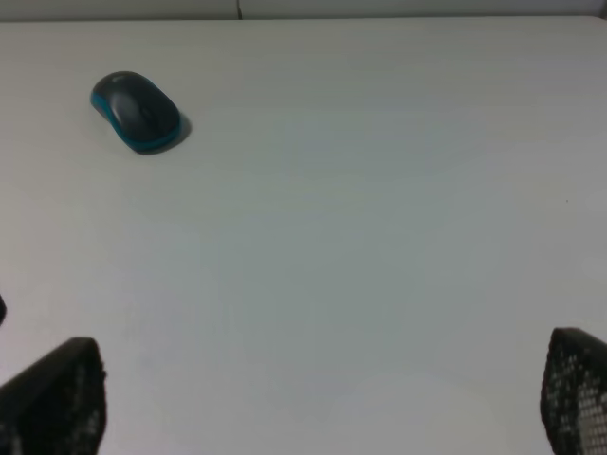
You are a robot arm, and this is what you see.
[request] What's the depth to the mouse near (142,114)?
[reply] 508 mm.
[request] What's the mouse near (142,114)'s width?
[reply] 79 mm.
